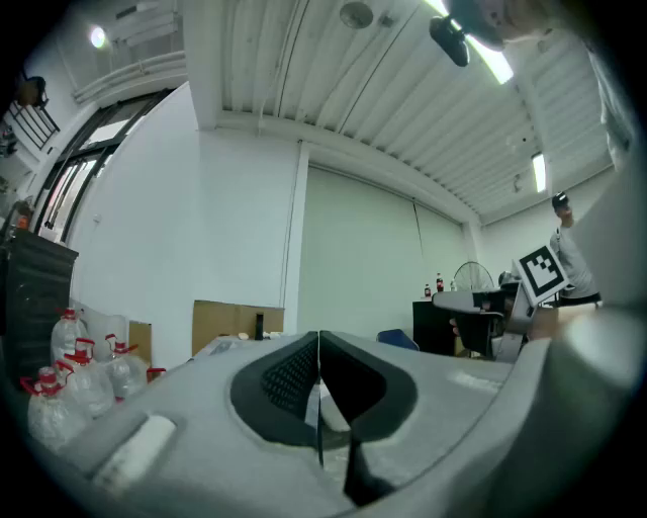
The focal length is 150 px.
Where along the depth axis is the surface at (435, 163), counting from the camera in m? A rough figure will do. 1.8 metres
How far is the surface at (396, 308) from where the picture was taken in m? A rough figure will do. 1.6 metres
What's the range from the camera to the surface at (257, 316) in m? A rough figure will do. 0.9 metres
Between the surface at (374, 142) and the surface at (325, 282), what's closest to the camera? The surface at (325, 282)
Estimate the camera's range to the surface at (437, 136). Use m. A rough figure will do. 1.4 metres
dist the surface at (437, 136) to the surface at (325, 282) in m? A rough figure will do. 2.3 metres
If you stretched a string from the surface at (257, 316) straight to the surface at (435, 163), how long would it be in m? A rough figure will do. 2.9 metres
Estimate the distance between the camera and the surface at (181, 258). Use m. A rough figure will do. 0.9 metres
